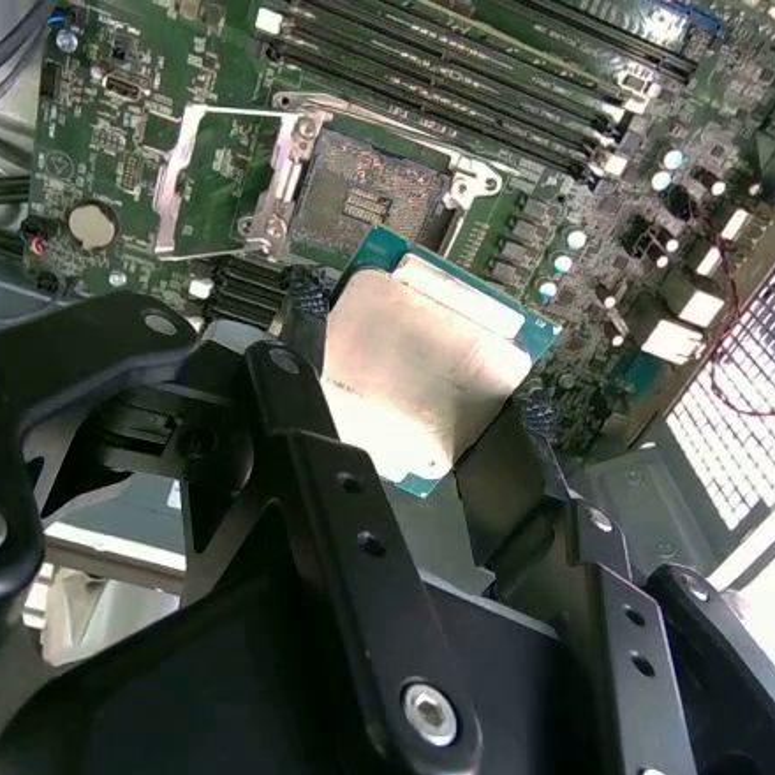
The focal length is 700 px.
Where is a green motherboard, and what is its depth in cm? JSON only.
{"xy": [562, 145], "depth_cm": 28.9}
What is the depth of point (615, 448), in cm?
34.9
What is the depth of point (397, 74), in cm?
27.5
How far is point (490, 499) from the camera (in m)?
0.139
